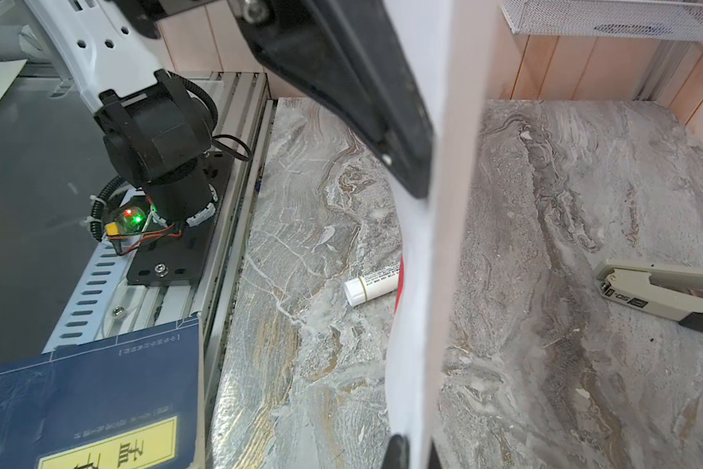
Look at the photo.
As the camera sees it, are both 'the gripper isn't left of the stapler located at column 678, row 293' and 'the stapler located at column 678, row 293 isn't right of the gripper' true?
no
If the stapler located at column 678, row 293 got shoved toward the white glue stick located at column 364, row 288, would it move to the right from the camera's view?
no
